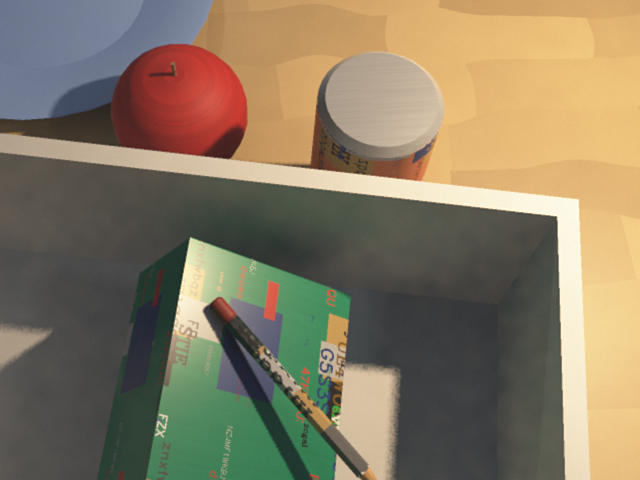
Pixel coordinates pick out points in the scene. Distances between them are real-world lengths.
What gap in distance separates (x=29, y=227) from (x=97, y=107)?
4.58 inches

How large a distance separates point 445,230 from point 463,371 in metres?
0.104

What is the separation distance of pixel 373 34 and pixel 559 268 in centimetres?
27.1

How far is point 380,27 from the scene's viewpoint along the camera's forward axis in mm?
610

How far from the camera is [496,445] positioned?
48.0cm

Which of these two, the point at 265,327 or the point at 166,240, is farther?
the point at 166,240

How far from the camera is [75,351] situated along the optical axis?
0.489m

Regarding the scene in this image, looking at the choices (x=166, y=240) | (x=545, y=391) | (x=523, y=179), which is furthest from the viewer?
(x=523, y=179)

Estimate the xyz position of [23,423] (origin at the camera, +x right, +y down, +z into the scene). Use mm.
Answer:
(-164, 101, 470)

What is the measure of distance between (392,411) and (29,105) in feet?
0.979

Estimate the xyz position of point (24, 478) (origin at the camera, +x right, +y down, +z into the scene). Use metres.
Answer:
(-0.159, 0.128, 0.457)

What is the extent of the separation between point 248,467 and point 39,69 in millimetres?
323

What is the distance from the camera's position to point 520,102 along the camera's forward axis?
0.588 m

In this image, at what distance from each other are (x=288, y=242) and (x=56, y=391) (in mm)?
156

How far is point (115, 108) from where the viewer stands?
0.501 meters

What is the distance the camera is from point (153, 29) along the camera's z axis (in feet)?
1.916

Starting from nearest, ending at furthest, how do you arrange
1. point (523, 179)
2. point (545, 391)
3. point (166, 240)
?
point (545, 391)
point (166, 240)
point (523, 179)

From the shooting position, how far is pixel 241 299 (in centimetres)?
41.8

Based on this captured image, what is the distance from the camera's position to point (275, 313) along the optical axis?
0.427 m

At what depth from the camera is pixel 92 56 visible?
0.578m

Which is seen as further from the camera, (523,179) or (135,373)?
(523,179)

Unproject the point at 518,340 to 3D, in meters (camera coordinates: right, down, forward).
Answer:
(0.107, 0.054, 0.460)
